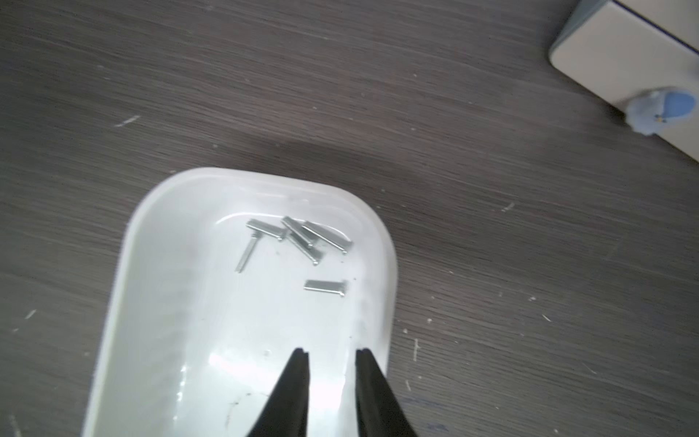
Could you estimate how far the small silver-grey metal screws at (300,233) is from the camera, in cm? 20.3 cm.
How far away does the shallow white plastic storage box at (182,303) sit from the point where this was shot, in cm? 18.7 cm.
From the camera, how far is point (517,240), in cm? 20.6 cm.
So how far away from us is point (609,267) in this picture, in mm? 205 mm.
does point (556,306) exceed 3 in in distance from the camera Yep.
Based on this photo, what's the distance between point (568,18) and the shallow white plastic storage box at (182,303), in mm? 407 mm.
